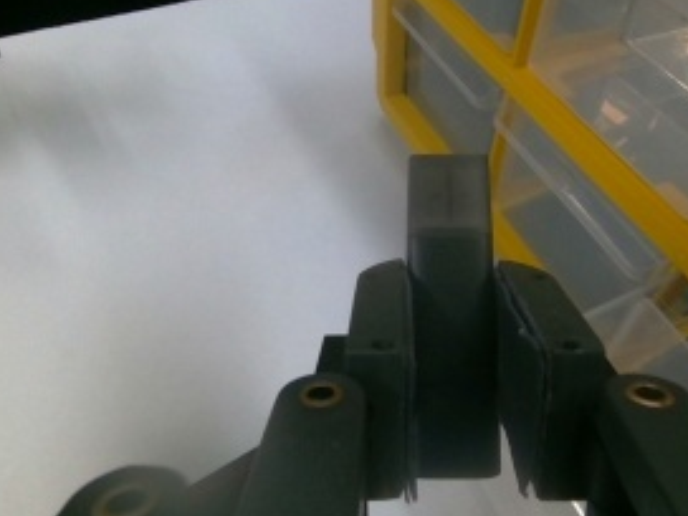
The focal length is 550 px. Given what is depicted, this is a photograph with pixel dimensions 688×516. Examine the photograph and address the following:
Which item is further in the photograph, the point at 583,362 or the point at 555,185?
the point at 555,185

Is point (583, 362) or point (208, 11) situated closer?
point (583, 362)

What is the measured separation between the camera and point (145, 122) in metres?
0.431

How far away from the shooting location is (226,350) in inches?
12.16

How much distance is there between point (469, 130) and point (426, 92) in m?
0.058

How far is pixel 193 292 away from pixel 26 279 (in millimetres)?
100

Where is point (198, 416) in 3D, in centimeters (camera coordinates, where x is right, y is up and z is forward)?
(-7.3, -8.1, 28.7)

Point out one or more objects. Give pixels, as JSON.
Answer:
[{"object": "small dark block", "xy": [451, 312]}]

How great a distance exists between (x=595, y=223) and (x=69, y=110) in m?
0.392

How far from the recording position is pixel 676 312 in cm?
21.2

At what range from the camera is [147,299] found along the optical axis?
33.2 centimetres

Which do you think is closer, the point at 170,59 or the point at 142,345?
the point at 142,345

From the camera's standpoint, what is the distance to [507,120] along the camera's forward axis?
0.270 m

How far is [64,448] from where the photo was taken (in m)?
0.281

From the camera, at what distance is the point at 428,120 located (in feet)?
1.232

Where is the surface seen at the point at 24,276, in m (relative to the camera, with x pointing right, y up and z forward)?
(-0.189, -0.012, 0.346)

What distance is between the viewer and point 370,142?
1.334ft

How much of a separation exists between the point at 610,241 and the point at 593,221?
13 millimetres
